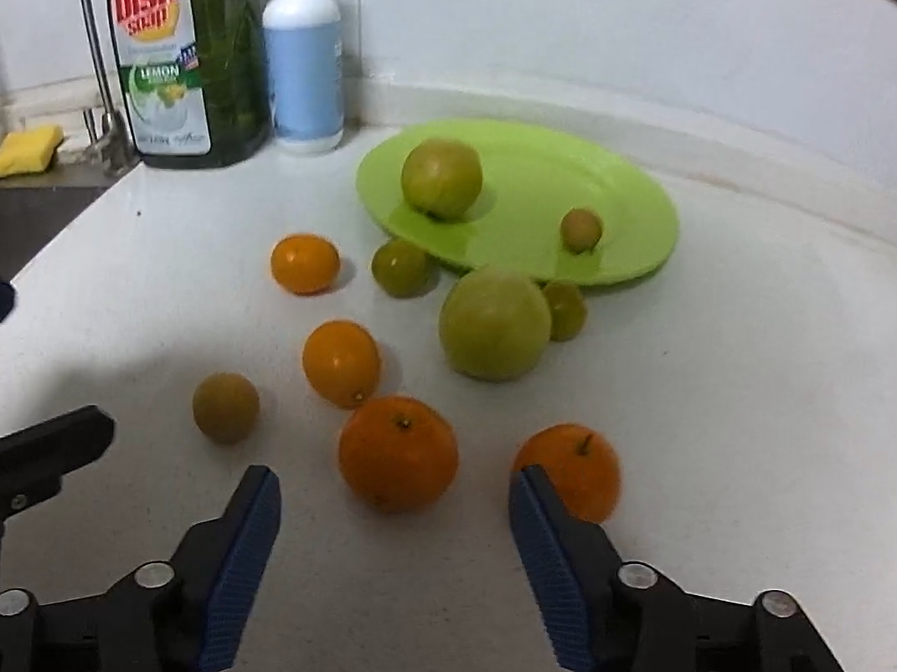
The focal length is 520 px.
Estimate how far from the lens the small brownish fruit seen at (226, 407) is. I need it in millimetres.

193

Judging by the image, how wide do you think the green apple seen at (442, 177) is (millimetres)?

49

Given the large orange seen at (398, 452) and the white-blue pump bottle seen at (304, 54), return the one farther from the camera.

white-blue pump bottle

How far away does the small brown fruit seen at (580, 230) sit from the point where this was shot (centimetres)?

28.3

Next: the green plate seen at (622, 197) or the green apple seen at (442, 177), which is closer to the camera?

green apple

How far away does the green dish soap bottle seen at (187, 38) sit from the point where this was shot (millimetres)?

305

